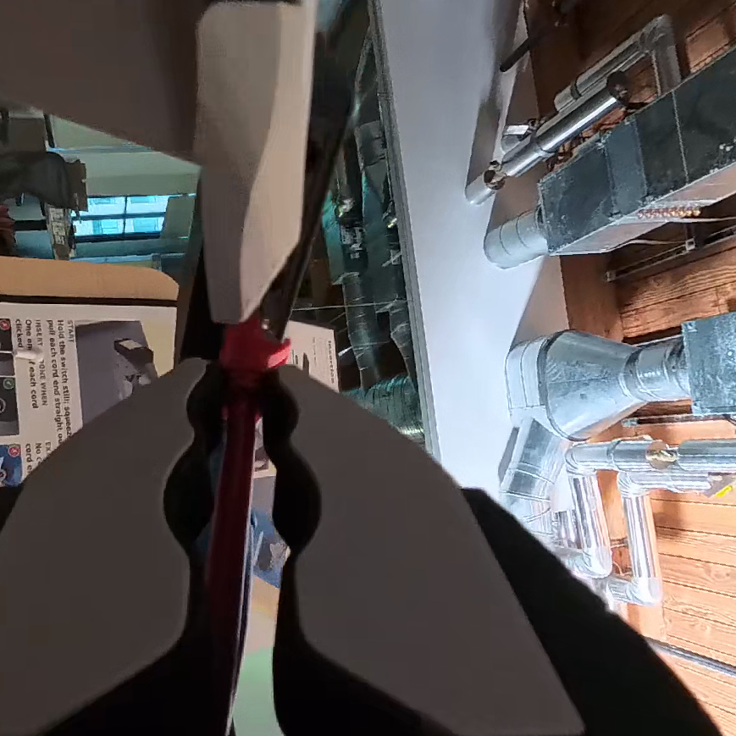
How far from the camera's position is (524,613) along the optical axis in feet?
0.260

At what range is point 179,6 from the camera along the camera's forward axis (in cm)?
10.6

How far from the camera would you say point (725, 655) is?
3.199 metres

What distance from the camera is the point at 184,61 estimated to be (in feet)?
0.355

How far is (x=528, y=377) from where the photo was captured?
10.376ft

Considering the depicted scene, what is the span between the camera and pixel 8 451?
0.426 meters

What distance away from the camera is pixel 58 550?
3.06 inches

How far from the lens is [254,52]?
0.102 metres

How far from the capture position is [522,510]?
3.041 meters
